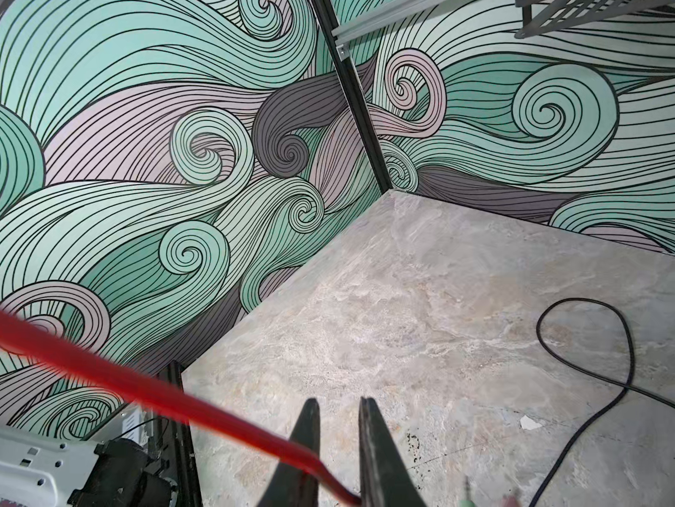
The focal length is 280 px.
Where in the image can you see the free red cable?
[97,364]

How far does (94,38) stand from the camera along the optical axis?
47.4cm

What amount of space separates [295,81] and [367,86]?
0.177m

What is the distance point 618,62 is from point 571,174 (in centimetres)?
15.8

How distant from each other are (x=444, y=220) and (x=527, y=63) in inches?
11.95

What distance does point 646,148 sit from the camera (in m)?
0.372

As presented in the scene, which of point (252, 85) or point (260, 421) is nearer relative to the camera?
point (260, 421)

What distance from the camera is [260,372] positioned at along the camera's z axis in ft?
1.860

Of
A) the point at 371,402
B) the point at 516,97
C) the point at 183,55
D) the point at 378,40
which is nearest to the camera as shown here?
the point at 371,402

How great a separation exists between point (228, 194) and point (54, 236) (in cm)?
31.7

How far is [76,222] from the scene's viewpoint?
1.761ft

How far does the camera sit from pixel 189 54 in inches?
21.58

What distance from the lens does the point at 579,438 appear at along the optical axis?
0.311 m

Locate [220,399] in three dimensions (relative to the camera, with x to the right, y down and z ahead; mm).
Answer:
(-230, 269, 565)

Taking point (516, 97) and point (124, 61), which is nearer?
point (516, 97)

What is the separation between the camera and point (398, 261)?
0.621 meters

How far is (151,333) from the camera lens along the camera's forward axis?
2.196ft

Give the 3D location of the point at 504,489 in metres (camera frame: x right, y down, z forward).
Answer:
(0.180, 0.237, 0.309)
